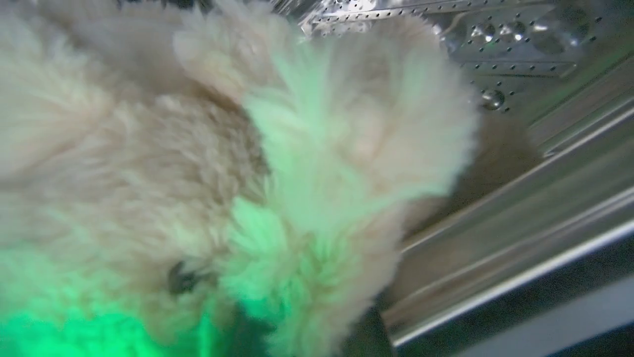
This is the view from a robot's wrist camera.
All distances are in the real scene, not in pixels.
how far away is the spot at (517, 281) from the spot at (580, 169)
Tell me briefly.
Answer: roughly 3.9 cm
how far away is the spot at (498, 330) from the spot at (554, 209)
Tell me briefly.
Answer: roughly 3.8 cm
how far away is the spot at (491, 326) from the spot at (524, 305)
Tell me briefly.
Answer: roughly 1.0 cm
What is the distance between the camera and the spot at (524, 305)? Tell me briefly.
Answer: Estimated at 6.2 cm.
From the camera, how far is the spot at (580, 169)? Tell me briefly.
Answer: 6.9 cm.
Find the distance between the spot at (554, 244) and the camera. Tell me briefly.
Answer: Approximately 6.4 cm.
What's the camera's distance to the spot at (491, 326)? Tell me briefly.
Answer: 6.5 cm from the camera.
Is the camera more than 13 cm away from the spot at (554, 209)?
Answer: No.
